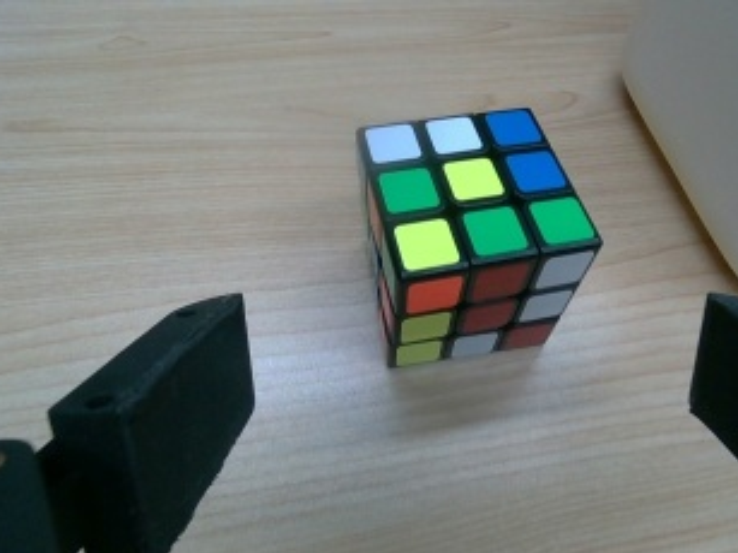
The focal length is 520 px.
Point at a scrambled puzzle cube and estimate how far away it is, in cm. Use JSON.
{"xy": [481, 234], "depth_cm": 13.5}
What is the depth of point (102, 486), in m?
0.062
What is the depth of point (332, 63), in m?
0.259
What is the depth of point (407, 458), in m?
0.159
